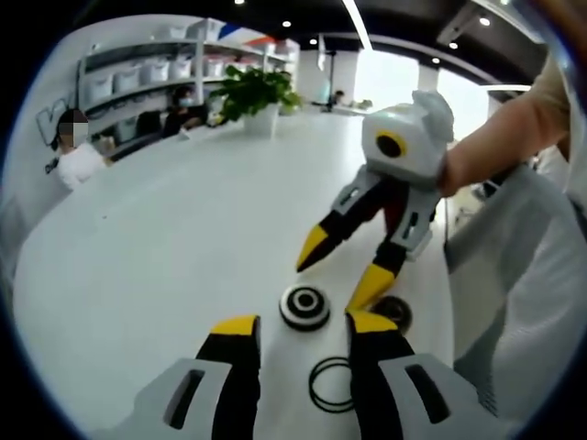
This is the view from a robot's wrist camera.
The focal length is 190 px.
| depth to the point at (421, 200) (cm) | 14 |
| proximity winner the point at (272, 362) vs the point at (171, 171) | point at (272, 362) |
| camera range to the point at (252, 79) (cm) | 56 |
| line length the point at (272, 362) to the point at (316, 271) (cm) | 11 |
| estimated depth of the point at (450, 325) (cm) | 14 |
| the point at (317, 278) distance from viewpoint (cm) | 19 |
